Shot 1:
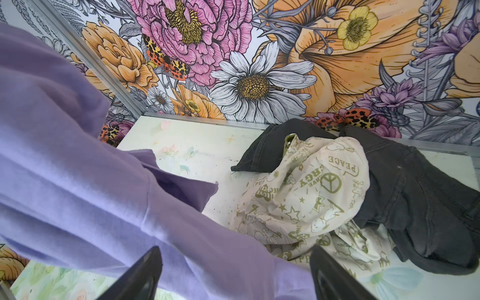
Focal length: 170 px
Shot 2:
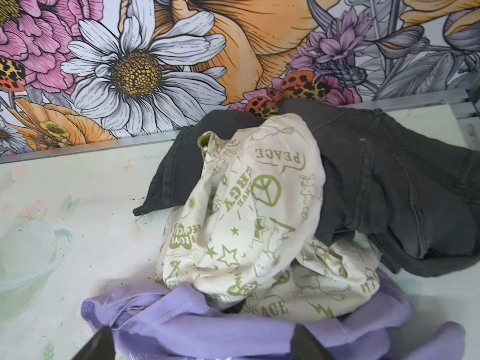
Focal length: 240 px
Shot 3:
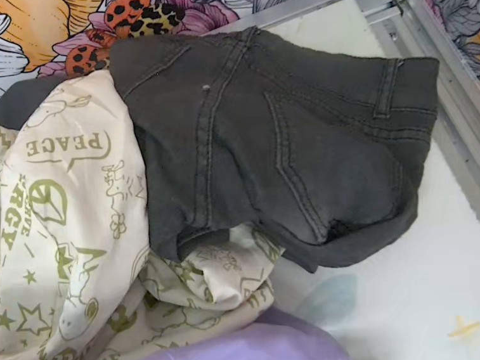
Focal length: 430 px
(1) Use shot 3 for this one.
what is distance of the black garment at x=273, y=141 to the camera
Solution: approx. 0.298 metres
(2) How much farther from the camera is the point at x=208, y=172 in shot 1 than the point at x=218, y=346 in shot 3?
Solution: 0.289 metres
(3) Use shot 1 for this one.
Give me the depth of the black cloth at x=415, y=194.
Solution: approx. 0.252 metres
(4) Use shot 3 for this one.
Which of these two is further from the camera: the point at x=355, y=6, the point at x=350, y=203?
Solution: the point at x=355, y=6
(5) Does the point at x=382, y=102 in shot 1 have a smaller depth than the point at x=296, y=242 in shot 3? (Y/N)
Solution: N
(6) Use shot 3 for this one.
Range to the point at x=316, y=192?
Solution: approx. 0.303 metres
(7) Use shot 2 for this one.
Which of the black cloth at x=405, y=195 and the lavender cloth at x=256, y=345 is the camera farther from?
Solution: the black cloth
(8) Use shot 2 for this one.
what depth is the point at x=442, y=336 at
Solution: approx. 0.271 metres
